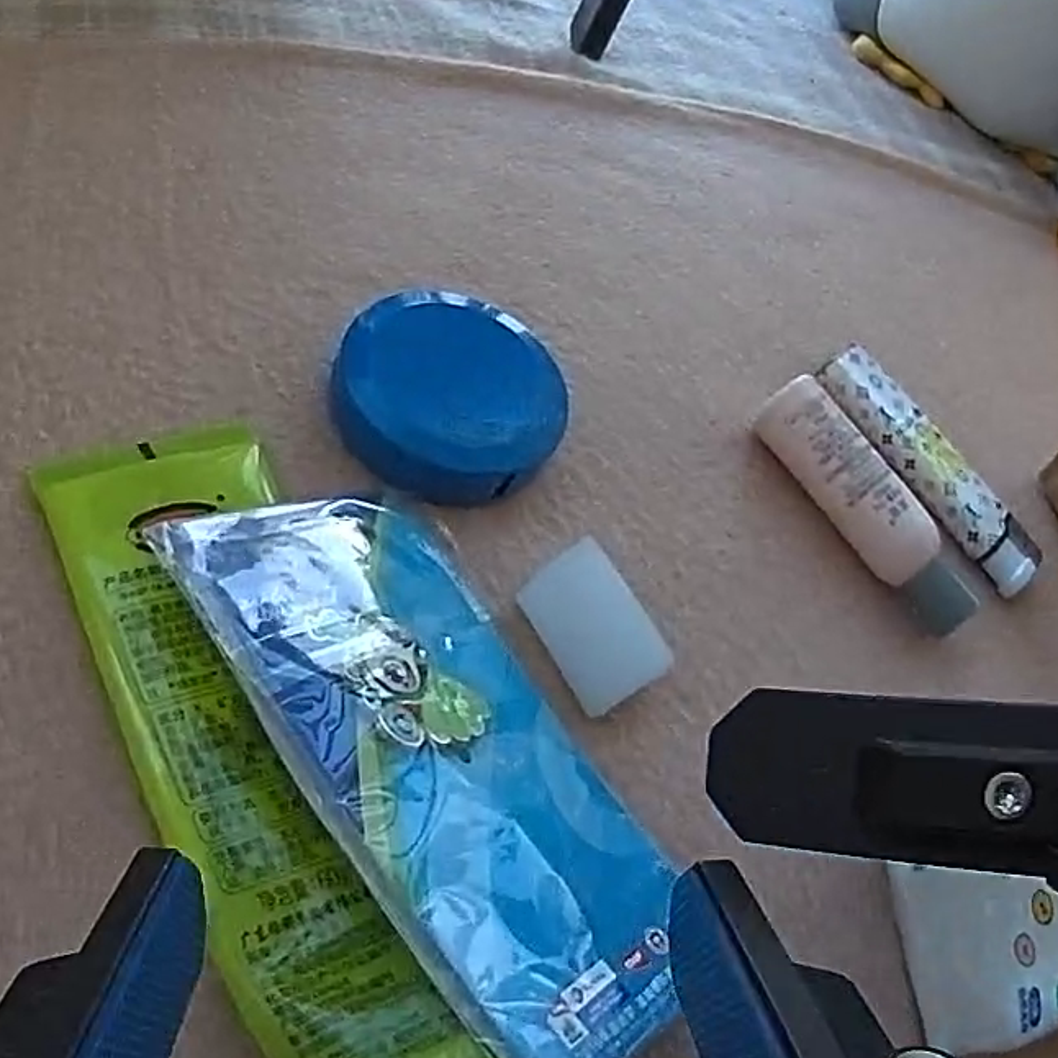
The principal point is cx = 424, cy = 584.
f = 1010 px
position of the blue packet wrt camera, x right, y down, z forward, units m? (0.000, 0.025, 0.156)
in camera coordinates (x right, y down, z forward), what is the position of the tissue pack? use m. (0.118, 0.068, 0.163)
